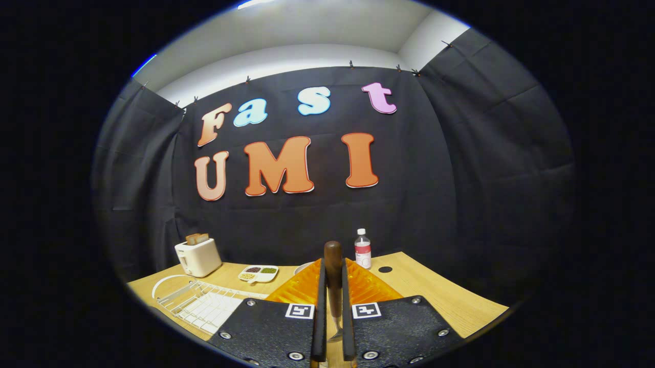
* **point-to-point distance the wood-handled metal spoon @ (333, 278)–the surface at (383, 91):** 43.3 in
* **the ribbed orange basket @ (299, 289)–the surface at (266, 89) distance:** 45.7 in
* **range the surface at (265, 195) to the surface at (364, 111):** 27.8 in
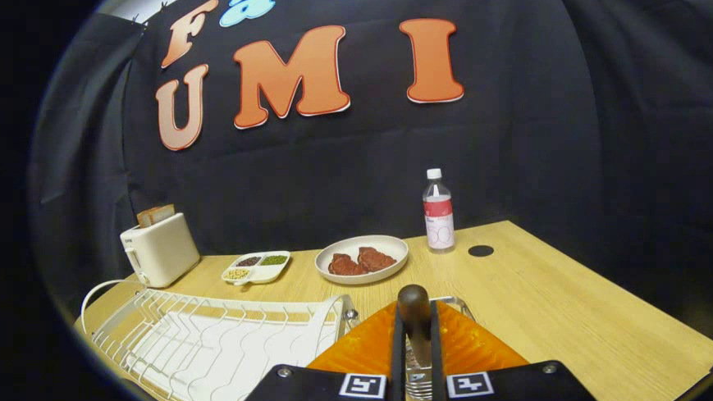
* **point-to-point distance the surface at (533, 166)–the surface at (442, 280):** 18.8 in
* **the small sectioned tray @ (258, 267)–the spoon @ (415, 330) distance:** 19.9 in
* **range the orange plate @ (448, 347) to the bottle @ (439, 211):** 16.3 in
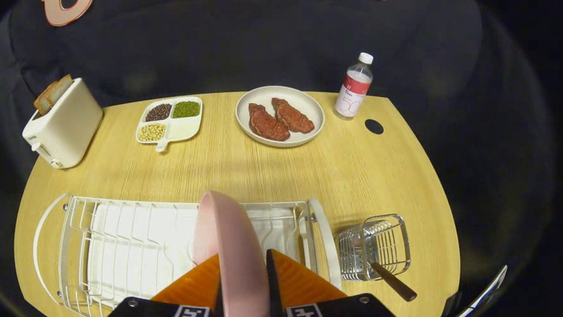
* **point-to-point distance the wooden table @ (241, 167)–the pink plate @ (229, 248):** 10.8 in
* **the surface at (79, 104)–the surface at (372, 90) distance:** 32.6 in
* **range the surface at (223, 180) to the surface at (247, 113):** 7.2 in
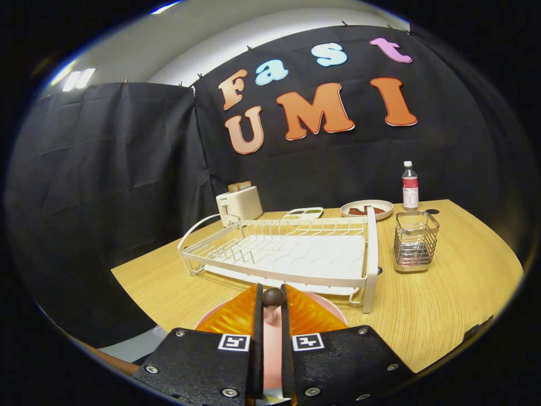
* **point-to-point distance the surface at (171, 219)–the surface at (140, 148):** 21.4 in
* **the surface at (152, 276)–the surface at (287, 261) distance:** 14.2 in
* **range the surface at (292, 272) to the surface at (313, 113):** 31.2 in
